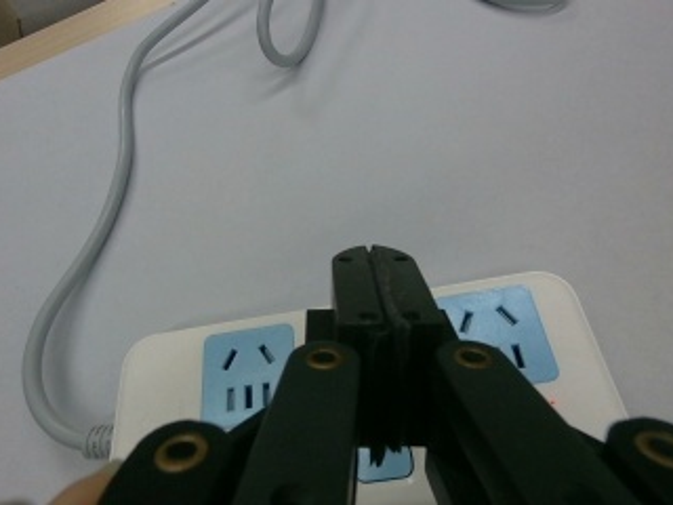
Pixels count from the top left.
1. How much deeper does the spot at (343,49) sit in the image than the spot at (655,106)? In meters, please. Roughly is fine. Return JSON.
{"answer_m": 0.06}
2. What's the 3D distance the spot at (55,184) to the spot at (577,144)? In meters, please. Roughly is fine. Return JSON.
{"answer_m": 0.29}
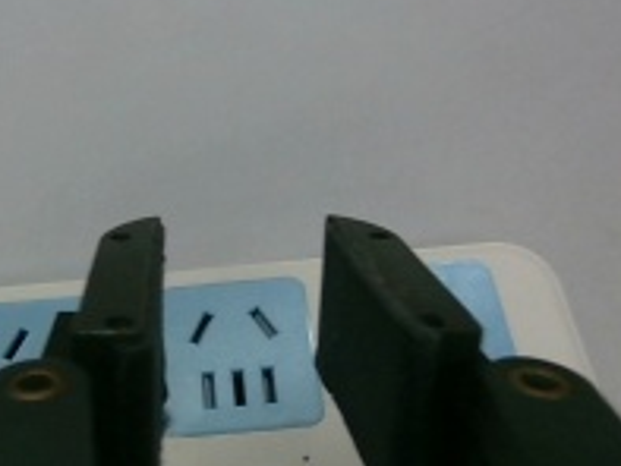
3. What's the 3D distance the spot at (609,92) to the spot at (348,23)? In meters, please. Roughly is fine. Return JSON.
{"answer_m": 0.08}
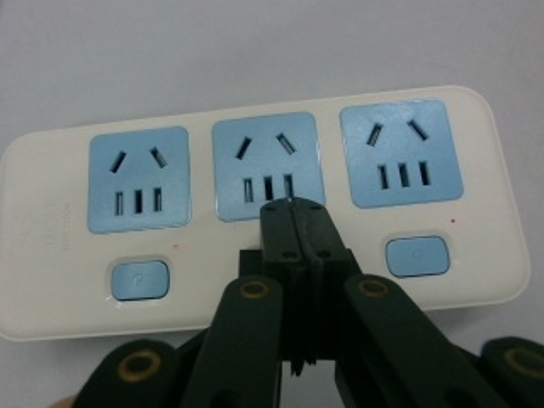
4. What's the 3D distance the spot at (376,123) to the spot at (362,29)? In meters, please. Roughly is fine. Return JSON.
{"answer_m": 0.06}
